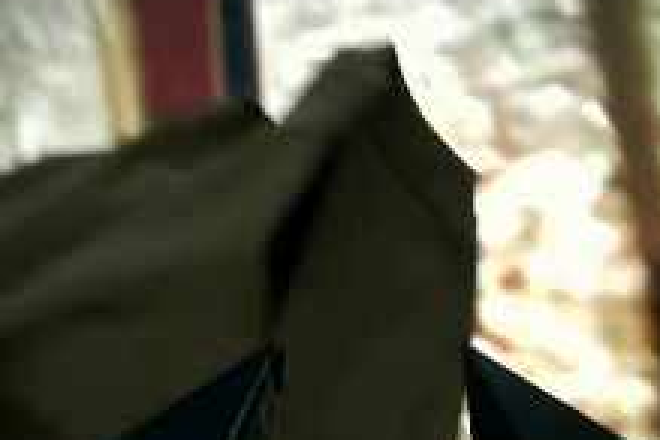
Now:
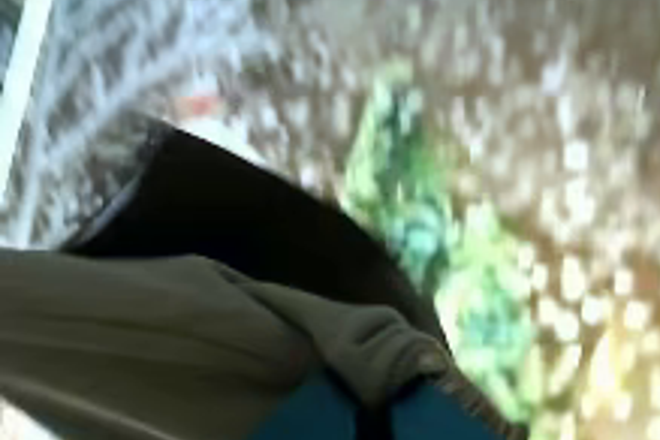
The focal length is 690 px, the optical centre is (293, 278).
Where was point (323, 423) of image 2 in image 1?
on the gripper
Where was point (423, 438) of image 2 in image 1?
on the gripper
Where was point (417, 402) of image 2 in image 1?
on the gripper
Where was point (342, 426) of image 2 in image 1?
on the gripper
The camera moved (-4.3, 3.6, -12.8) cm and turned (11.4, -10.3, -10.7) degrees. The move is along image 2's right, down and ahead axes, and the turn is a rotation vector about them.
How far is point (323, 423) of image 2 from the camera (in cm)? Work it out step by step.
Match in image 1: it moves with the camera, so can't triangulate
Estimated depth ≈ 12.1 cm
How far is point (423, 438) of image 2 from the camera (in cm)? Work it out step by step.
Match in image 1: it moves with the camera, so can't triangulate
Estimated depth ≈ 11.6 cm
